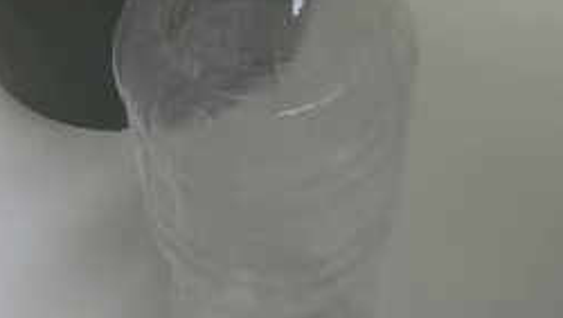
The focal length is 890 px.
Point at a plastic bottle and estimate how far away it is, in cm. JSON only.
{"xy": [264, 82], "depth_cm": 17.0}
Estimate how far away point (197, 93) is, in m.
0.17
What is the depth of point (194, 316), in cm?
25.5
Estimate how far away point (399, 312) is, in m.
0.32
